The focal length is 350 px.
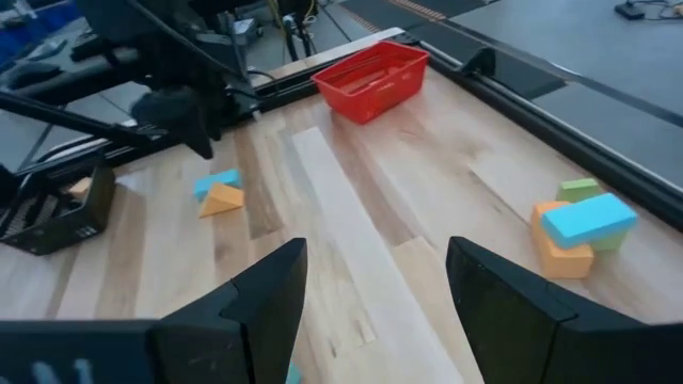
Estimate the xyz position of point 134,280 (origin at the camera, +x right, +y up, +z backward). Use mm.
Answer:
(-238, -96, -387)

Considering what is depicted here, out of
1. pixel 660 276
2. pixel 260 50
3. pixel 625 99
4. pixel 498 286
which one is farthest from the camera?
pixel 260 50

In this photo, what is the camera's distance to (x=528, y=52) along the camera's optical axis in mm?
2380

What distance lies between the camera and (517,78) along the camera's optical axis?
2194mm

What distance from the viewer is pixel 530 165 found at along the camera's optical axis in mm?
387

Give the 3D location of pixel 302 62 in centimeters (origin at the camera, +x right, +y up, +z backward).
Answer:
(-9.5, 28.4, -74.5)

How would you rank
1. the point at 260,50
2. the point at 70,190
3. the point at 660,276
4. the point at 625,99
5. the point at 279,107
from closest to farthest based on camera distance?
the point at 660,276, the point at 70,190, the point at 279,107, the point at 625,99, the point at 260,50

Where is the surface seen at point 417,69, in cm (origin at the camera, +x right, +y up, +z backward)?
(10.6, 18.5, -51.5)

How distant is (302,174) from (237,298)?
40.1cm

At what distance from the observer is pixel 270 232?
397 millimetres

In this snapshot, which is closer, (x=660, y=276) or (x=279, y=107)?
(x=660, y=276)

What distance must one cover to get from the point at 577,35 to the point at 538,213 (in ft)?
9.233

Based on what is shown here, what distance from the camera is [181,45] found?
1.189ft

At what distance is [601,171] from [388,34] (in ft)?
1.747

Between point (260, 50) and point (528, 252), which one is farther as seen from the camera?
point (260, 50)

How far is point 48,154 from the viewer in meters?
0.621

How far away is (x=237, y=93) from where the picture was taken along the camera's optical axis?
1.941 ft

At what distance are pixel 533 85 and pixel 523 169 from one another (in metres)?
2.047

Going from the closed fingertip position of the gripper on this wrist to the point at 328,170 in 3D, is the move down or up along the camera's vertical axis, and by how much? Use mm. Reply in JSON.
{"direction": "up", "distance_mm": 51}

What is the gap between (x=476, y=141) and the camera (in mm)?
437

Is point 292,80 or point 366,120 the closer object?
point 366,120

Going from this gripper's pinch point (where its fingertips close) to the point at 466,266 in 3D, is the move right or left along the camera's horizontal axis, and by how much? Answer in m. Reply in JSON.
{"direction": "right", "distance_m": 0.021}

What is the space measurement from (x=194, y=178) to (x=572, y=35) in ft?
9.446

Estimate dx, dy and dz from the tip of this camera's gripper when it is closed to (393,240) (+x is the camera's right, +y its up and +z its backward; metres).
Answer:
(0.037, -0.028, -0.242)

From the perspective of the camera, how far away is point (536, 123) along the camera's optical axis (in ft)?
1.360

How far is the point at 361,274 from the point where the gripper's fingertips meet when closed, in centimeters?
22.9

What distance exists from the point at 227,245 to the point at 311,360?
0.174m
